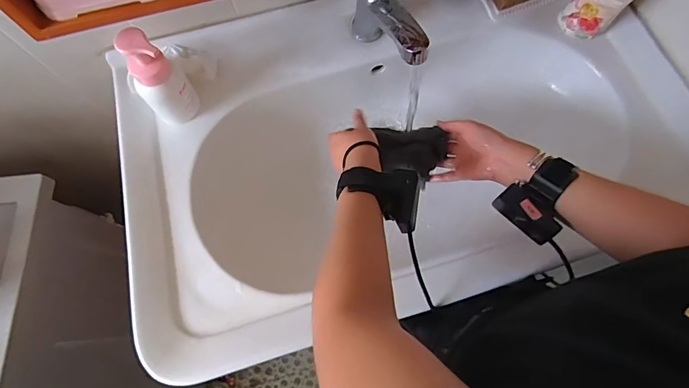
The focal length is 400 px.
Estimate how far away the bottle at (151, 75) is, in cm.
52.5
